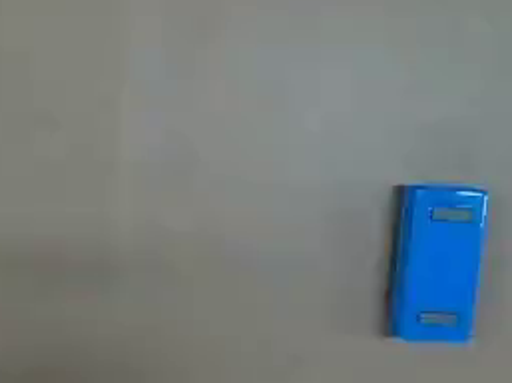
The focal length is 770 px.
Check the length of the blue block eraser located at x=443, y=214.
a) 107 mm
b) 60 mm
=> a)
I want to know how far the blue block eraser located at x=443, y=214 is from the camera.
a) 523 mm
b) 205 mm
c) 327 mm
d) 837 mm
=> a)
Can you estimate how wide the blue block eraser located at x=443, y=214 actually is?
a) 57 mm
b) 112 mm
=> a)
